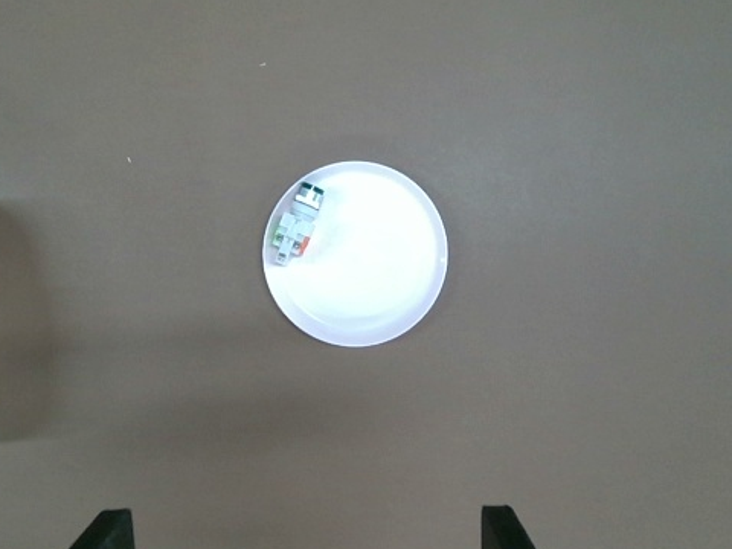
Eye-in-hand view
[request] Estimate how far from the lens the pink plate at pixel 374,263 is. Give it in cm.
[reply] 60.6 cm
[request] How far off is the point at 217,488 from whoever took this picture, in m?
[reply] 0.619 m
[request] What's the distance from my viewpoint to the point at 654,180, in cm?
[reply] 60.3 cm
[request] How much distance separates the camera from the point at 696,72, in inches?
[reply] 23.6 in
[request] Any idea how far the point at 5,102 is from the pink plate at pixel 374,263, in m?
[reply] 0.414 m
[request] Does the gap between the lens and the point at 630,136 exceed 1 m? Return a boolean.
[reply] false
